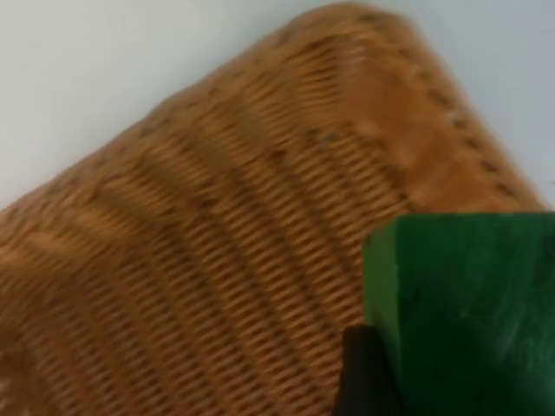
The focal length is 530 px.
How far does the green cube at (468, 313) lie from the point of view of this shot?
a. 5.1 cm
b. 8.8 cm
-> b
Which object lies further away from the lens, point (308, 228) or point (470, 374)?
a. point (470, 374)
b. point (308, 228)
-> b
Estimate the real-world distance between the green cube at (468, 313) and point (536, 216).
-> 2.0 cm
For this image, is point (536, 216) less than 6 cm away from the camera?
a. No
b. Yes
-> a
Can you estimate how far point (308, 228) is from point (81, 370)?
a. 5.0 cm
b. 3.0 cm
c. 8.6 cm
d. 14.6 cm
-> d
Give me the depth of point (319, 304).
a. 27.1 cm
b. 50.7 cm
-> a
